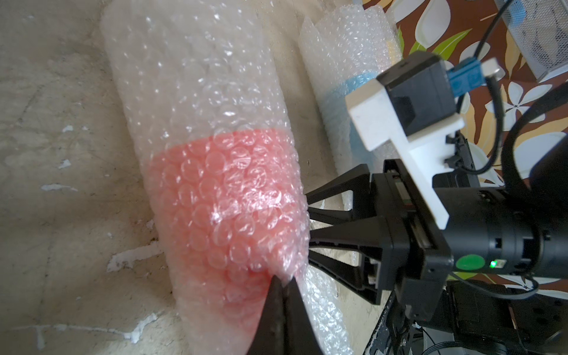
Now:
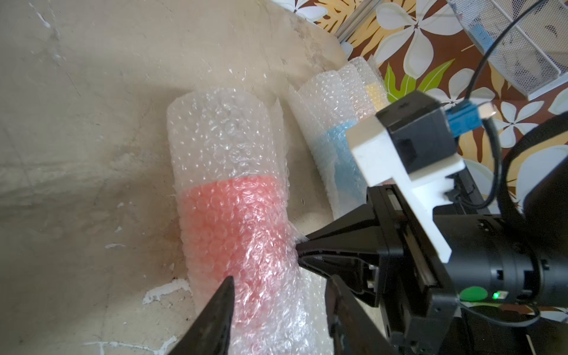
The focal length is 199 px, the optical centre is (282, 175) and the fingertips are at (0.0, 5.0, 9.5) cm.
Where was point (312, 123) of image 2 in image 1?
[328, 69]
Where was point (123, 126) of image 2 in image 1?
[70, 12]
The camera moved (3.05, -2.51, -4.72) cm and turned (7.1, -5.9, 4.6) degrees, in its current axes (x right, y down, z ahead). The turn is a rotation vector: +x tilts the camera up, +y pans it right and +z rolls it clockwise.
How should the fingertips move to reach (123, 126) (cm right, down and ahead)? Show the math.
In image 1: (70, 12)
Lens distortion: small
With the camera's turn undone = (70, 12) rotated by (-7.1, 5.9, -4.6) degrees = (114, 75)
Parallax in y = 75 - 126 = -51 px
Pixels from centre = 75 - 175 = -100 px
Depth = (focal length · move down - pixels from centre · move ahead) / parallax = (199 · (-2.51) - (-100) · (-4.72)) / (-51) = (-499.49 - 472) / (-51) = -971.49 / (-51) = 19.0 cm
Right of the camera ≈ -15.2 cm
Down from the camera ≈ -4.3 cm
From the fingertips = (right, down, depth) - fingertips = (-15.2, -4.3, 19.0) - (0.0, 5.0, 9.5) = (-15.2, -9.3, 9.5) cm
Would the fingertips close on that exact spot? no
